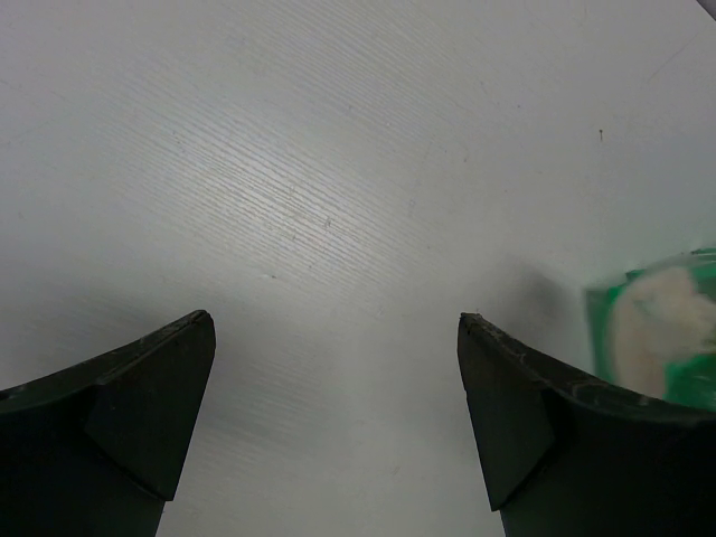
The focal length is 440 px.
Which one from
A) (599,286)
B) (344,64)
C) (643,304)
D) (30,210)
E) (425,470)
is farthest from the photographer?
(599,286)

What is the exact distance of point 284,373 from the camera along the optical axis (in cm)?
29.6

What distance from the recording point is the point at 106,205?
0.255 metres

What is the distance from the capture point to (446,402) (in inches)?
13.35

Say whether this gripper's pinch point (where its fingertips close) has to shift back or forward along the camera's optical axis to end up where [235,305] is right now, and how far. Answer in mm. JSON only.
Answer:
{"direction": "forward", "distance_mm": 133}

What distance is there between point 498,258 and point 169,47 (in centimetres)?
27.2

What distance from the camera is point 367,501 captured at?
0.321 meters

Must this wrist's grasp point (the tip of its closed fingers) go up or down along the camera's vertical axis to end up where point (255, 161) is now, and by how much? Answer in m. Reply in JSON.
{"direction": "up", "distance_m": 0.088}

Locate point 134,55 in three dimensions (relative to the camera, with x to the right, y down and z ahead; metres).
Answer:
(-0.126, -0.128, 0.256)

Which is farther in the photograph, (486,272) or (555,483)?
(486,272)

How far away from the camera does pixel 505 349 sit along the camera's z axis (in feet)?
0.350

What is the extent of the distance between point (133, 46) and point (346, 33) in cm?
13.5

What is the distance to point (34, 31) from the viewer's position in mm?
240

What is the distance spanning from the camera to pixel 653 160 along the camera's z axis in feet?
1.308

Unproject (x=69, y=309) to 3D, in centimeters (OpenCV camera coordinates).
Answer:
(-16.2, 2.1, 25.2)

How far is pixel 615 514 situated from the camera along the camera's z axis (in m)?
0.066

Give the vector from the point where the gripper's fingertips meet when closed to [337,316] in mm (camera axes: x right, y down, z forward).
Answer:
(-3, 13, 156)

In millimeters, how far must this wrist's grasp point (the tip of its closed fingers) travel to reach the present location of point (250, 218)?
155

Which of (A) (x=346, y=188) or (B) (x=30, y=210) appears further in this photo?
(A) (x=346, y=188)

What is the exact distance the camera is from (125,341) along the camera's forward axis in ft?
0.862

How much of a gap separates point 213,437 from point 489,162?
281 mm

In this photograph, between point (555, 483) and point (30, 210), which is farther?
point (30, 210)

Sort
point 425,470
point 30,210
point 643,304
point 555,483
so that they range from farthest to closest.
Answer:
point 425,470
point 643,304
point 30,210
point 555,483

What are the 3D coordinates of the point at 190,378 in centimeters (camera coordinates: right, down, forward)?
(-4.6, 3.1, 12.8)

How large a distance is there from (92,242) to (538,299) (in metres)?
0.328

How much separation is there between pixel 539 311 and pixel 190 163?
29.1cm

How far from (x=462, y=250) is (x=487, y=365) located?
229 mm
